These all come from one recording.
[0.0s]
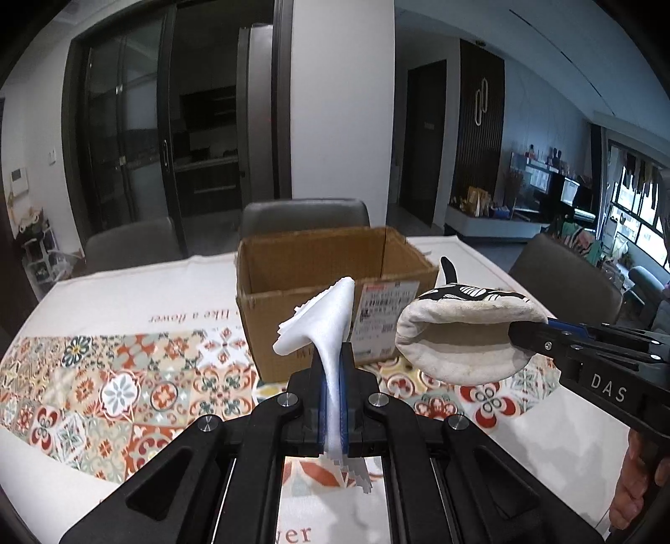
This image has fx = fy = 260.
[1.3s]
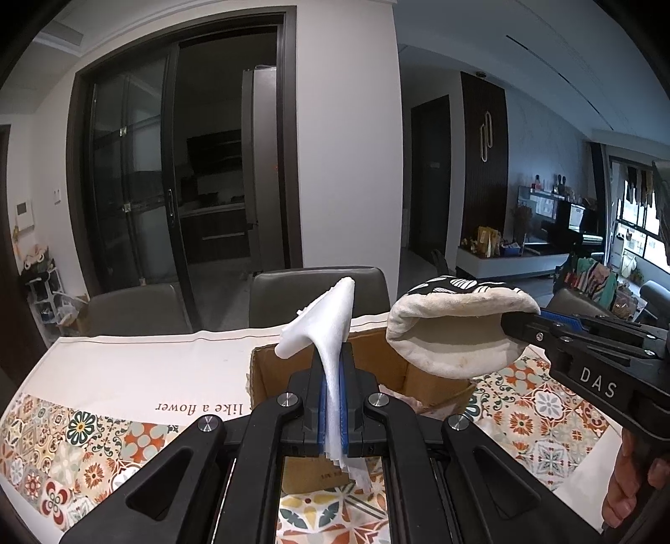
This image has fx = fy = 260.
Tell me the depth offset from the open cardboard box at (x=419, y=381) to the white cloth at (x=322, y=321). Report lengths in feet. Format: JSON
{"value_ft": -0.7}
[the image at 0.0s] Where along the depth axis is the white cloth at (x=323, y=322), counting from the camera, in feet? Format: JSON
{"value_ft": 0.4}
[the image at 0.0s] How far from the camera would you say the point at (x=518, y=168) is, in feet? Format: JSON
{"value_ft": 7.3}
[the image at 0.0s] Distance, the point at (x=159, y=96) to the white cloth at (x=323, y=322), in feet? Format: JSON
{"value_ft": 5.5}
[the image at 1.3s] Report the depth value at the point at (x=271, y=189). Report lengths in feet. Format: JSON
{"value_ft": 4.5}
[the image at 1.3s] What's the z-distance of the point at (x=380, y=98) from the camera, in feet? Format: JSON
{"value_ft": 3.7}
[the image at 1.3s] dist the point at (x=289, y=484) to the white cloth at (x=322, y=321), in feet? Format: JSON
{"value_ft": 0.8}
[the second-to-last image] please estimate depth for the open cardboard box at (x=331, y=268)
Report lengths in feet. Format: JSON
{"value_ft": 1.4}
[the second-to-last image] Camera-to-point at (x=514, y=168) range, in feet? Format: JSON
{"value_ft": 7.3}
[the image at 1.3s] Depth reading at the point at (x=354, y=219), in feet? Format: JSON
{"value_ft": 4.5}
